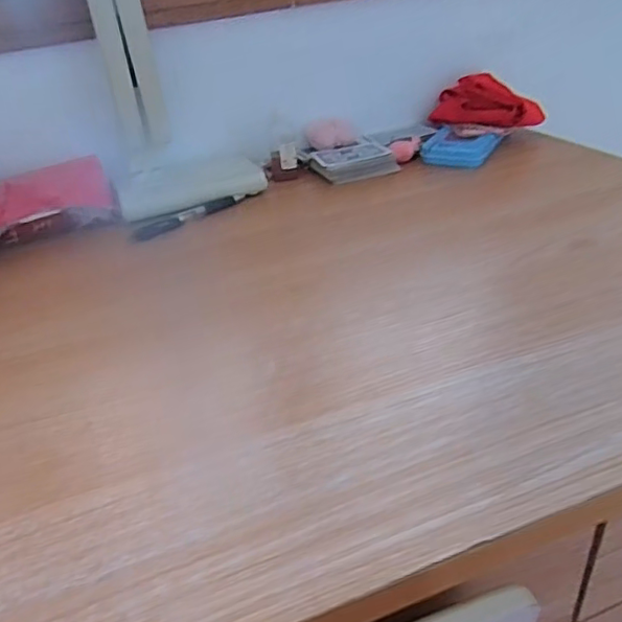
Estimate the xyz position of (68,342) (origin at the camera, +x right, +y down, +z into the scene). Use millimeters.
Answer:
(-193, 25, 477)

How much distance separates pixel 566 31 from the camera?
1.365 metres

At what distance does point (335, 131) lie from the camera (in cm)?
76.3

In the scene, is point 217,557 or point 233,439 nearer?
point 217,557

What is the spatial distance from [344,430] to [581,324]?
0.647 feet

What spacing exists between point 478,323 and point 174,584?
27.8cm

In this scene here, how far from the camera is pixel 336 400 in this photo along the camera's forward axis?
385 mm

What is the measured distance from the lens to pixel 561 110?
1427 millimetres

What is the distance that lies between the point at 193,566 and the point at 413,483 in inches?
4.73

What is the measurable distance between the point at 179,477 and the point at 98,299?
24.7 cm

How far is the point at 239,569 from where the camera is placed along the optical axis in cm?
28.6

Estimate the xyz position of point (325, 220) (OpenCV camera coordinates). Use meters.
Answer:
(0.015, -0.094, 0.641)

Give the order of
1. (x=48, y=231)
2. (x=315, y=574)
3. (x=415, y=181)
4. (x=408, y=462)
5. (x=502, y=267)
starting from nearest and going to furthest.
(x=315, y=574) < (x=408, y=462) < (x=502, y=267) < (x=48, y=231) < (x=415, y=181)

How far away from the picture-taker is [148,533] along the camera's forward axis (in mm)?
307

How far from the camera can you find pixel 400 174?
73.0 centimetres

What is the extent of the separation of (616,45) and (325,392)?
124.0cm

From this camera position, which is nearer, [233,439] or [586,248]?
[233,439]

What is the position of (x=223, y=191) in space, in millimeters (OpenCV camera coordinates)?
(-97, -131, 675)

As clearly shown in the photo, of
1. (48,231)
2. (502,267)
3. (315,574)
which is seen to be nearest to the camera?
(315,574)

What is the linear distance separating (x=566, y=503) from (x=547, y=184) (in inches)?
17.70

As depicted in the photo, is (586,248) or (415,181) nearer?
(586,248)

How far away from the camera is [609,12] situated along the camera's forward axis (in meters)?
1.284

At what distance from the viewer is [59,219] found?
0.630 meters
